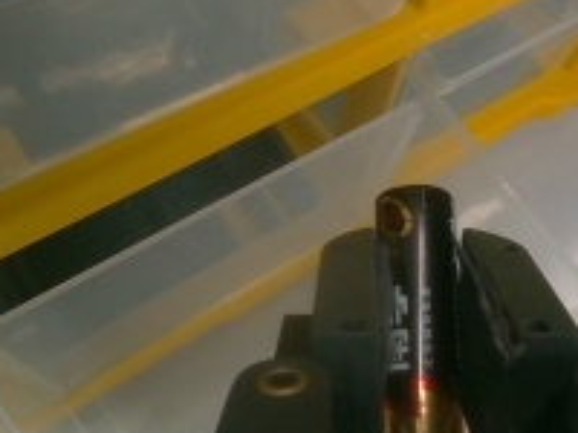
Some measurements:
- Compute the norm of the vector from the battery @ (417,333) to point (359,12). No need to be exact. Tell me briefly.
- Looks like 8 centimetres.
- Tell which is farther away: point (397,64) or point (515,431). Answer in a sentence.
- It would be point (397,64).
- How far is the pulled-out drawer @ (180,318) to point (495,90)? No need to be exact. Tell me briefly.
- Approximately 15 centimetres.
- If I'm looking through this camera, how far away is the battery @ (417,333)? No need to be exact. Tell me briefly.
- Close to 9 centimetres.
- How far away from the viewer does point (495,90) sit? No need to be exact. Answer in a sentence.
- It's roughly 25 centimetres from the lens.
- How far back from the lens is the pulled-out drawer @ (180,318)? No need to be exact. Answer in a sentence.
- It's 20 centimetres away.
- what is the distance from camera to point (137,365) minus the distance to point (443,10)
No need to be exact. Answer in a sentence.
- That's about 6 centimetres.
